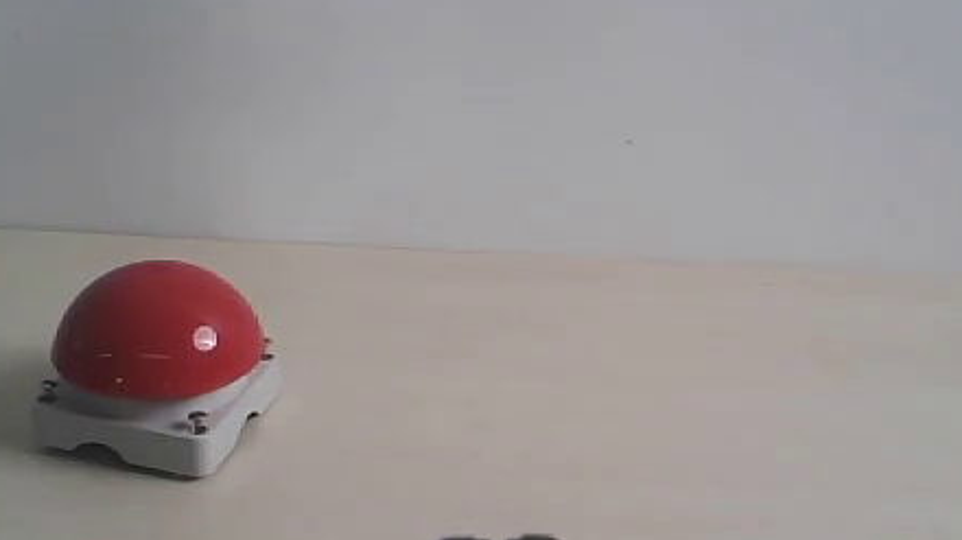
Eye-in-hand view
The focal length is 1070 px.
### the red button, width
8.4 centimetres.

### Range to the red button?
45.7 centimetres.

